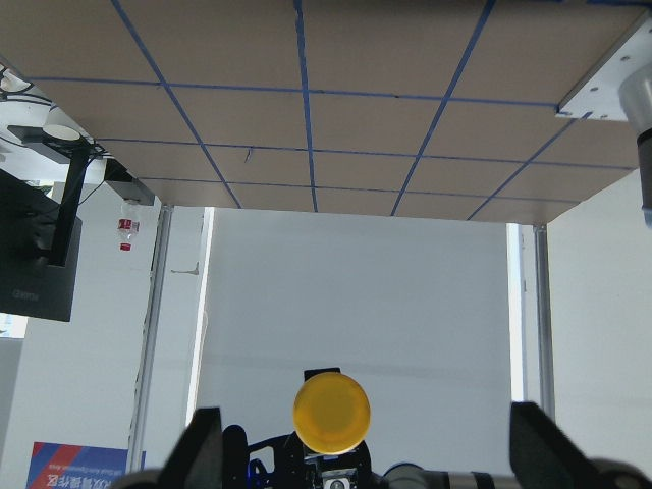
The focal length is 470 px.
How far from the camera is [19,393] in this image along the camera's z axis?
242.6cm

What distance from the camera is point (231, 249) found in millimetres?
2675

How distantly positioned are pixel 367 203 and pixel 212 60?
0.73 m

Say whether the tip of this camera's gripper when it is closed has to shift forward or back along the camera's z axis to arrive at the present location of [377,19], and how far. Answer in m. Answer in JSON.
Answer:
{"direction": "forward", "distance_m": 0.467}

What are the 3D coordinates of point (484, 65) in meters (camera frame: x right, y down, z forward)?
(0.235, -0.269, 0.711)

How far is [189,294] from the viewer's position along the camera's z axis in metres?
2.59

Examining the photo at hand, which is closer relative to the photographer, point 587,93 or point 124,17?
point 124,17

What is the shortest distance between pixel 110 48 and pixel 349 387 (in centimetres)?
66.6

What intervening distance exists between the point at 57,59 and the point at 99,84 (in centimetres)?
7.8

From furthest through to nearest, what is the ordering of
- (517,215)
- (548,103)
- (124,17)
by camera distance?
(517,215)
(548,103)
(124,17)

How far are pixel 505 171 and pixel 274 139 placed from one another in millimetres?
537

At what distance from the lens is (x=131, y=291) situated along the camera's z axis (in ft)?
8.29

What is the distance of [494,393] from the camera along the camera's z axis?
2.49m

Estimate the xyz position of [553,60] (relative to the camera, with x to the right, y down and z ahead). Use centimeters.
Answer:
(33.0, -26.9, 69.1)

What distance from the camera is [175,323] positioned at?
256.0 centimetres

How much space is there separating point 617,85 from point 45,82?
0.94 metres

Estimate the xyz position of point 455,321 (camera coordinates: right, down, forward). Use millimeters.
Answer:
(693, 417, 2572)

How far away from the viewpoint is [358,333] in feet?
8.43

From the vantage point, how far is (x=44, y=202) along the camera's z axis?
1.24m

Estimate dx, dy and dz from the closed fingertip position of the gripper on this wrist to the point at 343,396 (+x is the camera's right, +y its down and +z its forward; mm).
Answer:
(-2, 38, 139)

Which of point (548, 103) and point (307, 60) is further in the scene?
point (548, 103)

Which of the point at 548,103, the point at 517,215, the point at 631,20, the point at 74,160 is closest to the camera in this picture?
the point at 631,20

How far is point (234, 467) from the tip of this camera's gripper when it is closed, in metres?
0.29

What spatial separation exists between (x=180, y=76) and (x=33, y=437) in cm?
237.8

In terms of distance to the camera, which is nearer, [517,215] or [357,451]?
[357,451]

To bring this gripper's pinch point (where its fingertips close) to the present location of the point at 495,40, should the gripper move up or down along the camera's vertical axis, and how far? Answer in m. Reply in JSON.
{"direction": "up", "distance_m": 0.340}

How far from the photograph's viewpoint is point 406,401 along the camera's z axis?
8.171 ft
